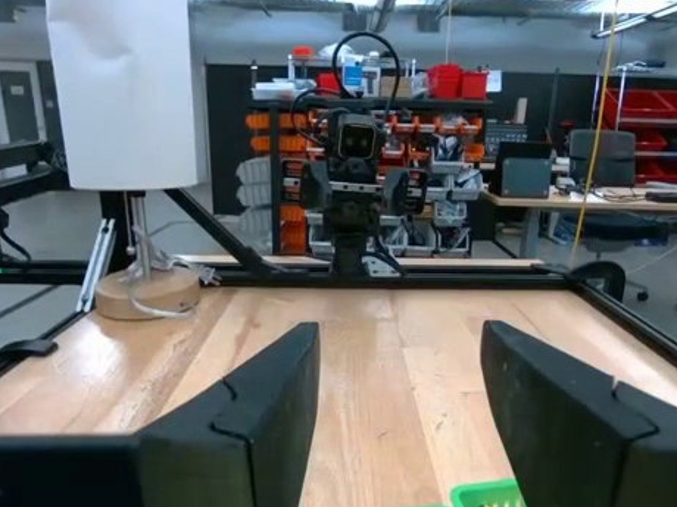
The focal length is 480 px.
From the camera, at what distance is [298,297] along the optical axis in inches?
28.22

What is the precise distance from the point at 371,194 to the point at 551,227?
321.1cm

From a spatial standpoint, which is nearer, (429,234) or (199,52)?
(429,234)

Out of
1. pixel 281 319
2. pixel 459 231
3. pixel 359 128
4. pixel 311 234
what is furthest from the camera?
pixel 311 234

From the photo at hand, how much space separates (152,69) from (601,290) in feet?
2.266

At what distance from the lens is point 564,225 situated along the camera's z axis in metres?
3.258

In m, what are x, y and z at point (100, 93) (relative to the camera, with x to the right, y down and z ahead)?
(-0.271, -0.184, 0.552)

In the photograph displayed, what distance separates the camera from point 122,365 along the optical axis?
51.2cm

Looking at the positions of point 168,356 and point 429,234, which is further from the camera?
point 429,234

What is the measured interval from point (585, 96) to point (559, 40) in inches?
28.95

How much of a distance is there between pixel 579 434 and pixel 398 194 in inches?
20.32

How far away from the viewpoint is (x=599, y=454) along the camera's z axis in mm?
62

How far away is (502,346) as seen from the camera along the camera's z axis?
9.1 cm

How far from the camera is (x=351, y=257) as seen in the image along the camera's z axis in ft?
2.485

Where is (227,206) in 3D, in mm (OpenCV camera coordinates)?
(-1042, -443, 4534)

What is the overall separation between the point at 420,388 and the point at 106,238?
1.688ft

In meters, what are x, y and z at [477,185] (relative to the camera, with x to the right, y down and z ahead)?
(0.671, -0.325, 2.275)

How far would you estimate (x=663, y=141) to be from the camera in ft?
13.445

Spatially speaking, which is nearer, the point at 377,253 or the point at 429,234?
the point at 377,253

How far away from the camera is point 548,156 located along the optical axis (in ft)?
7.292

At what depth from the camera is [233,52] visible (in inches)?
188.13

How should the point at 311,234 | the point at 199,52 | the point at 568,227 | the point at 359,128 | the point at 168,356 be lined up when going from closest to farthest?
the point at 168,356
the point at 359,128
the point at 311,234
the point at 568,227
the point at 199,52

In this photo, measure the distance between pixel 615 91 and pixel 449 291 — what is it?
4467mm
